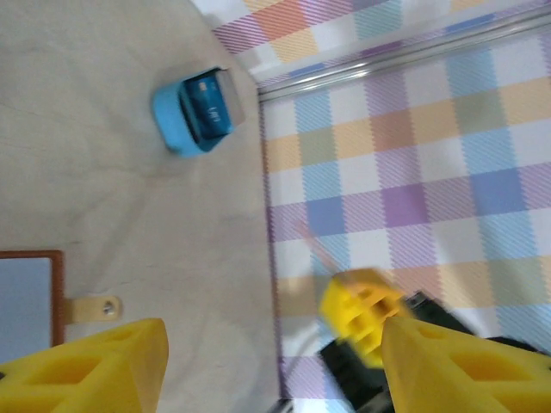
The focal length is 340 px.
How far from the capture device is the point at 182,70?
520mm

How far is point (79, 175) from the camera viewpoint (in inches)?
12.46

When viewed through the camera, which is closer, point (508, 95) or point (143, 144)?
point (143, 144)

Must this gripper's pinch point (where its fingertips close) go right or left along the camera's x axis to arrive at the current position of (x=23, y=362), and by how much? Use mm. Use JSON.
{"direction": "left", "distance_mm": 50}

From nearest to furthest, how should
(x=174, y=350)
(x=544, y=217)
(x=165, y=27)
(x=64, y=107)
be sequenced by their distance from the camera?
1. (x=64, y=107)
2. (x=174, y=350)
3. (x=165, y=27)
4. (x=544, y=217)

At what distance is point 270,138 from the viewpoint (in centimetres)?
88.2

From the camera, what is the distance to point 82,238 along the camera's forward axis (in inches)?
12.19

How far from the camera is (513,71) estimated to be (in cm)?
70.4

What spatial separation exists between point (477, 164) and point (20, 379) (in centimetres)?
80.7

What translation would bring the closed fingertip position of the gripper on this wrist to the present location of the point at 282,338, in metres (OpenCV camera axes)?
(0.028, 0.267, 0.687)

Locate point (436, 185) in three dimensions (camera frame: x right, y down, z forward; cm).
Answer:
(35.7, -4.8, 72.2)

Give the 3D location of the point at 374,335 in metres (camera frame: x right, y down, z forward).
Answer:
(0.066, 0.080, 0.212)

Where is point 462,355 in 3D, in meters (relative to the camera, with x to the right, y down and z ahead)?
(0.040, 0.031, 0.069)

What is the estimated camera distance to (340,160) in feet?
2.644

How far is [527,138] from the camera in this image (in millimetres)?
676

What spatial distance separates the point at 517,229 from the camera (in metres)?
0.656

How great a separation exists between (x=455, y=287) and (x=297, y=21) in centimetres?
61.8

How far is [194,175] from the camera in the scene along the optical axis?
507 millimetres

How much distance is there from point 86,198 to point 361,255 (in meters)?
0.586

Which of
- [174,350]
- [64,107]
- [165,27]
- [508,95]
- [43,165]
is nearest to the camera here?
[43,165]

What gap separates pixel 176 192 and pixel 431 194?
54.3 cm

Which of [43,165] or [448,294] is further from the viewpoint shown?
[448,294]

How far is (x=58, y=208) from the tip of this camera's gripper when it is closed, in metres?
0.274

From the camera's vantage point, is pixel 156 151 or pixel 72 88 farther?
pixel 156 151

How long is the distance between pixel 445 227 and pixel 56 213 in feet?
2.263

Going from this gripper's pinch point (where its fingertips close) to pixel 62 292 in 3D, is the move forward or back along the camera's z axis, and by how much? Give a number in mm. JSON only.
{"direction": "forward", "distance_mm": 184}

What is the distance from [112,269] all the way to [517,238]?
715mm
